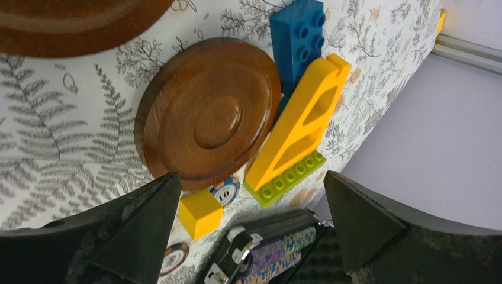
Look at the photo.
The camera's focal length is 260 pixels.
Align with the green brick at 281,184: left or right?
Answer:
The green brick at 281,184? right.
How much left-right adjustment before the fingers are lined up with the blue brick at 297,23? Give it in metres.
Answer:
0.03 metres to the right or so.
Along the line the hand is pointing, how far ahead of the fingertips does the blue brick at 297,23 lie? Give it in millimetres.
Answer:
Something like 77 millimetres.
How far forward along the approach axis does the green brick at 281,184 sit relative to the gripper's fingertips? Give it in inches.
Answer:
2 inches forward.
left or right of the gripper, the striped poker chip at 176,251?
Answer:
Pretty sure it's left.
